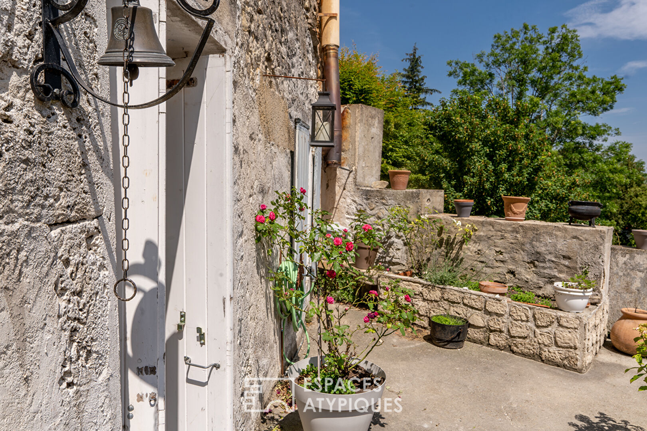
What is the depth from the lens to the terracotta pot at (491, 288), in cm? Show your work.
Edge pixels: (478, 286), (507, 289)
True span parallel to the image plane ≈ 36.0 cm
Apparent span = √((507 − 478)² + (289 − 286)²) = 29 px
Focal length ≈ 410 px
Distance = focal length × true span / apparent span = 410 × 36.0 / 29 = 509.0 cm
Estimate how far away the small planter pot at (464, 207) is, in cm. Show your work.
Edge pixels: (453, 203), (473, 203)
True span parallel to the image plane ≈ 29.0 cm
Apparent span = 473 − 453 = 20 px
Distance = focal length × true span / apparent span = 410 × 29.0 / 20 = 594.5 cm
